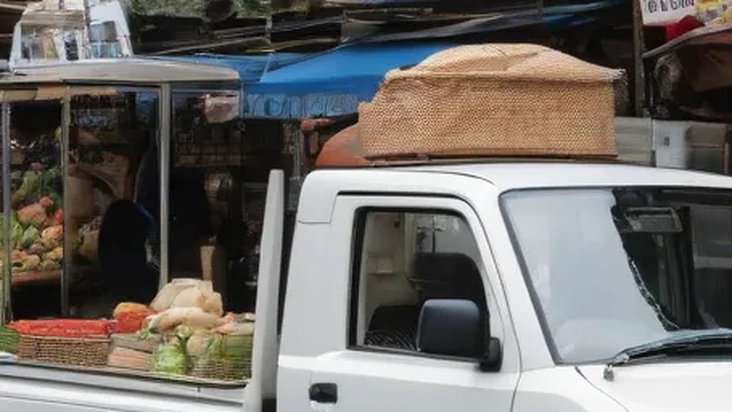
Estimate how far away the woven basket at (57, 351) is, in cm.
975.0
